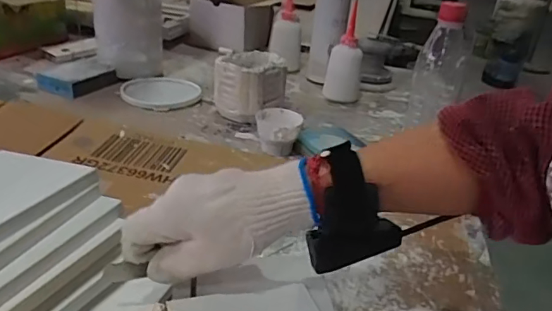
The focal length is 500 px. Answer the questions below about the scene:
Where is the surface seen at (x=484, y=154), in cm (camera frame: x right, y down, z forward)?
(13.4, -0.1, 31.3)

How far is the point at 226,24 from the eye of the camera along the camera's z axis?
1.064 m

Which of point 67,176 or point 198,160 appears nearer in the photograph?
point 67,176

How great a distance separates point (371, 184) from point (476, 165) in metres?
0.068

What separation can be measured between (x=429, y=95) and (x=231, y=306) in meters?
0.402

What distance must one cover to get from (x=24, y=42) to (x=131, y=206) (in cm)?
54.5

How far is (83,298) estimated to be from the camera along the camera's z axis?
363 millimetres

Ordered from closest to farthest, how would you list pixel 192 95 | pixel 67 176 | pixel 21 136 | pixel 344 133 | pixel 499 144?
pixel 499 144
pixel 67 176
pixel 21 136
pixel 344 133
pixel 192 95

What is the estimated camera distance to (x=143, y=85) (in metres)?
0.838

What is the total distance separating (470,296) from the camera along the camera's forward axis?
44.6cm

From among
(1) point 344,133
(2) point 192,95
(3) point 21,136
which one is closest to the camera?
(3) point 21,136

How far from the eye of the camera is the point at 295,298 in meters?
0.357

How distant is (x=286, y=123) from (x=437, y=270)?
0.298 meters

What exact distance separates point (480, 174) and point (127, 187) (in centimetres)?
38.2

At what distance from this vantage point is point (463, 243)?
514mm

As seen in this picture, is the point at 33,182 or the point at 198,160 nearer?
the point at 33,182

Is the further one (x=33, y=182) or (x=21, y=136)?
(x=21, y=136)

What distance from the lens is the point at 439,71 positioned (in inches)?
24.17

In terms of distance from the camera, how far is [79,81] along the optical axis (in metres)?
0.779

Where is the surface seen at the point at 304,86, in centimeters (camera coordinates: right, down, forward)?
(5.6, -13.0, 95.5)

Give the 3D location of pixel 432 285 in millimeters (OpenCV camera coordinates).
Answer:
(149, 123, 454)

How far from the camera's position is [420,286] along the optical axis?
1.485ft

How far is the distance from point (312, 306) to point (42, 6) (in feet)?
2.611
